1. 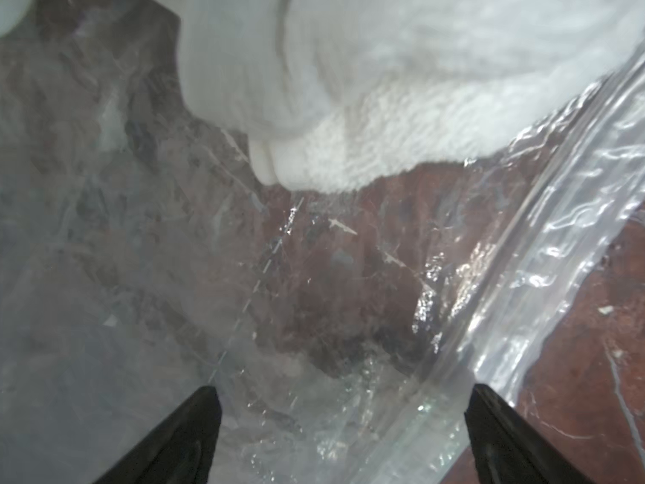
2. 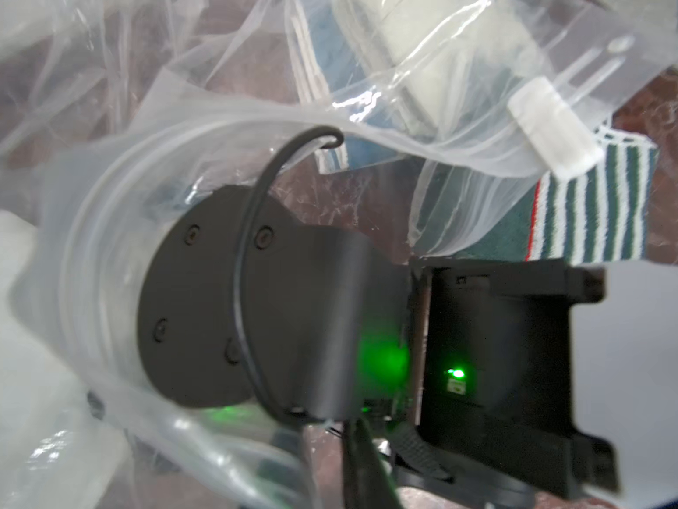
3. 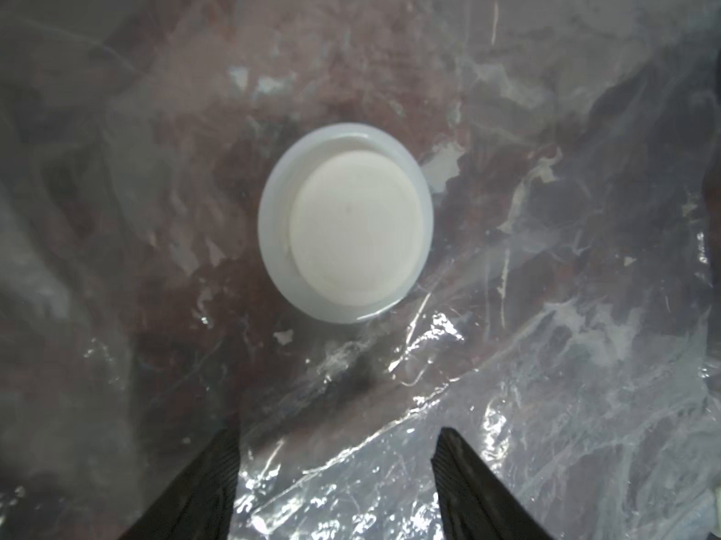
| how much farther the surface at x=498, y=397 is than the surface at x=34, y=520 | 0.06m |
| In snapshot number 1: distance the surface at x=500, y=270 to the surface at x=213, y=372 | 0.13m |
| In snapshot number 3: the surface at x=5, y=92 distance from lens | 0.06m |
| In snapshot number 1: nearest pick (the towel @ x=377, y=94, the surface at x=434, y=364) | the towel @ x=377, y=94 |
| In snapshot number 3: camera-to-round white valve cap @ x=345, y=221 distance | 0.09m |
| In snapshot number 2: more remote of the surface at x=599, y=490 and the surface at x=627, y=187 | the surface at x=627, y=187 |
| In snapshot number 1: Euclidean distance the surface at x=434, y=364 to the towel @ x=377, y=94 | 0.10m |
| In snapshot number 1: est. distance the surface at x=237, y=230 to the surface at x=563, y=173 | 0.13m |
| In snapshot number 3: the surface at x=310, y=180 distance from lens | 0.08m |
